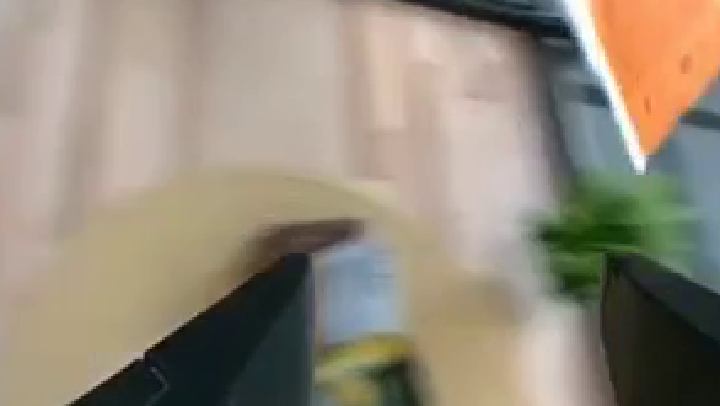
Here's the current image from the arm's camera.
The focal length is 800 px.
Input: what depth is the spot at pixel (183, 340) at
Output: ~8.1cm
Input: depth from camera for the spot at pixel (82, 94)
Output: ~58.5cm
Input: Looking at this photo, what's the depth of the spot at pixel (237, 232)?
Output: ~58.3cm
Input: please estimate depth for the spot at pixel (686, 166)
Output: ~218.3cm
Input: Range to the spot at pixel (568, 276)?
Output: ~56.8cm
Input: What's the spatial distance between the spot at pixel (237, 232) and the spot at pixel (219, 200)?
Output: ~2.7cm
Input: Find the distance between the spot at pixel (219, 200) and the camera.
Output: ~58.9cm
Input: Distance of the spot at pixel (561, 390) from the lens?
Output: ~63.3cm
